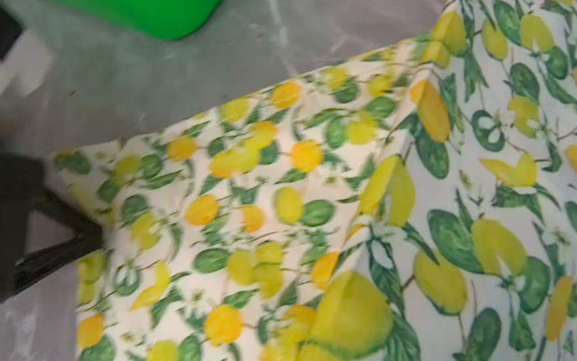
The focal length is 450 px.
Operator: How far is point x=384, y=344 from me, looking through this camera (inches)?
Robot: Maybe 4.7 inches.
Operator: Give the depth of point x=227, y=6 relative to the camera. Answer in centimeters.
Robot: About 39.8 centimeters from the camera.
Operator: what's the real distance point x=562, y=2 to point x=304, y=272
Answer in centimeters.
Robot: The distance is about 21.6 centimeters.
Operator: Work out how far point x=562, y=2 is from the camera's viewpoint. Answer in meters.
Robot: 0.271 meters from the camera.
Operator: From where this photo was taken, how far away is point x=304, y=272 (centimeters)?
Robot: It's 25.7 centimeters away.
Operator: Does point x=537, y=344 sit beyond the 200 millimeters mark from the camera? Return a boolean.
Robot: false
